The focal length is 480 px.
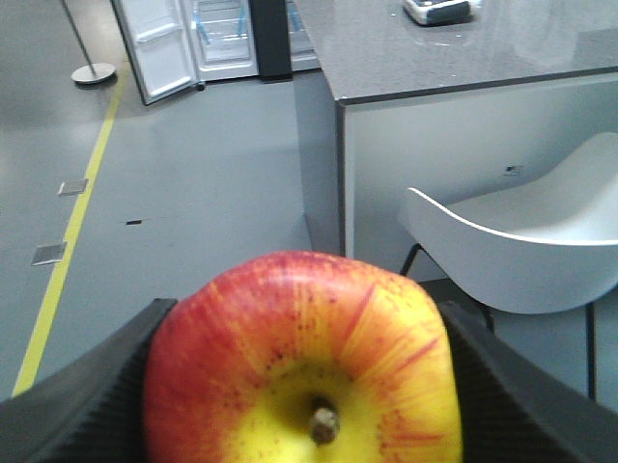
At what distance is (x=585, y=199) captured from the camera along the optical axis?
1234mm

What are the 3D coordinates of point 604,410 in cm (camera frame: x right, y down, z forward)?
(4.7, 3.1, 7.6)

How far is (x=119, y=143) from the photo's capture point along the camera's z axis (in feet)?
8.510

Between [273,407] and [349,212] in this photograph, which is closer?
[273,407]

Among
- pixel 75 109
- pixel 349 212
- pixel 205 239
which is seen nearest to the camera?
pixel 349 212

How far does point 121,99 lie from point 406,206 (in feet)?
7.987

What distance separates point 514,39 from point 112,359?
1107 millimetres

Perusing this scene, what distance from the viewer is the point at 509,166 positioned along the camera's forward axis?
4.082 ft

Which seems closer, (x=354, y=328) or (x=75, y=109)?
(x=354, y=328)

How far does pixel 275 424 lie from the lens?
3.52 inches

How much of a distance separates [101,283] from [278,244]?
688mm

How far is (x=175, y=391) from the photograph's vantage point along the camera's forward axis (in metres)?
0.089

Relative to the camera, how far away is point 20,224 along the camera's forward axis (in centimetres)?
212.5

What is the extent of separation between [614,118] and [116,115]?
251.9cm

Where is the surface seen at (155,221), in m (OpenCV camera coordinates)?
(-0.660, 0.024, 2.086)

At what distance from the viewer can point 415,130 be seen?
43.15 inches

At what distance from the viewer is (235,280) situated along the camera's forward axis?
0.319ft

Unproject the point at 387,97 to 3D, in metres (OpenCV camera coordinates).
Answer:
(0.146, -0.215, 0.868)

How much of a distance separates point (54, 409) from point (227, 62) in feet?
10.502

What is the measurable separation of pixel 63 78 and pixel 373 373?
147.43 inches

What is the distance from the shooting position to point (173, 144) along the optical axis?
255.2 cm

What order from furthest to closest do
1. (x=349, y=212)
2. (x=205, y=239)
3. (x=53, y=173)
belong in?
(x=53, y=173), (x=205, y=239), (x=349, y=212)
